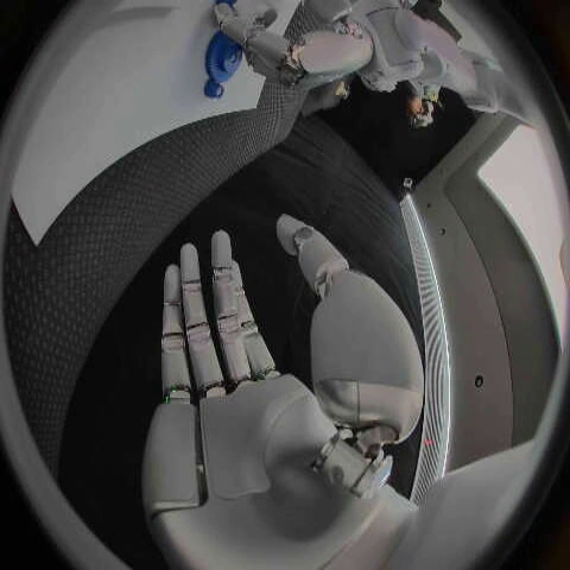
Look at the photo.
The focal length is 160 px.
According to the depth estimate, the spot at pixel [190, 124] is 15.1 cm from the camera.
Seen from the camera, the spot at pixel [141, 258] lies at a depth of 20.1 cm.
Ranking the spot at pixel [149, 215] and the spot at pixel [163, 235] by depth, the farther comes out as the spot at pixel [163, 235].
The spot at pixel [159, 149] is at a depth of 13.2 cm.
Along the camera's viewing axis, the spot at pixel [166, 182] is 17.8 cm out.
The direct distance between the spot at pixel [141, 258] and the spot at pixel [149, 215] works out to 6.3 cm.
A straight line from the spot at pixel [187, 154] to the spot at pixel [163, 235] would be 12.3 cm long.
